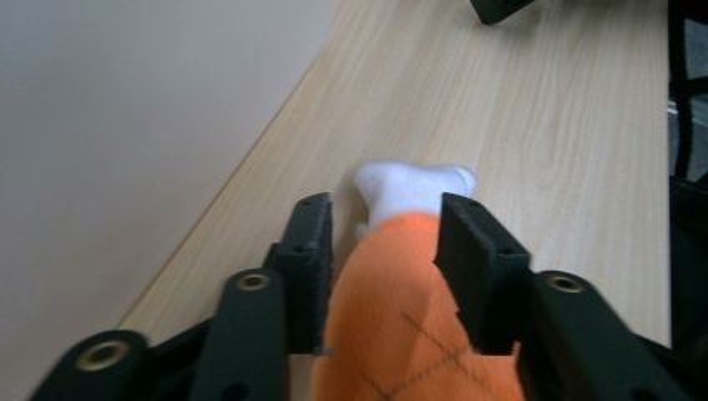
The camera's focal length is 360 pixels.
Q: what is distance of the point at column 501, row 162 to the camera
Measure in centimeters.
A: ~19.6 centimeters
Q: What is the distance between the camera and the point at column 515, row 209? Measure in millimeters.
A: ~184 millimeters
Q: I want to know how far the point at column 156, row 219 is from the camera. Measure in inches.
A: ~5.4 inches
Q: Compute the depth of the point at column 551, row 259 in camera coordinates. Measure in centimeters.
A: ~17.4 centimeters
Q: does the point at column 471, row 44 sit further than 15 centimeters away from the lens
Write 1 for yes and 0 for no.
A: 1
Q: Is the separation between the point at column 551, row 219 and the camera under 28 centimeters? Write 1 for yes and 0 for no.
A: 1
